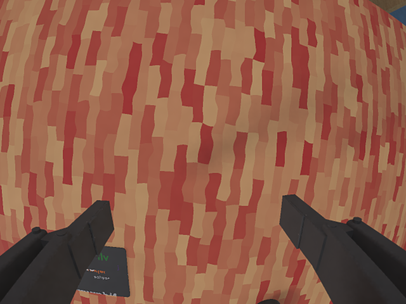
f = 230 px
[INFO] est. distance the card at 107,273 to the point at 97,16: 22 cm
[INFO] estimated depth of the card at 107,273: 16 cm
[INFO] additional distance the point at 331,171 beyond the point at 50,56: 4 cm
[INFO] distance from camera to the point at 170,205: 17 cm
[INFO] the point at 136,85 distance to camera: 16 cm
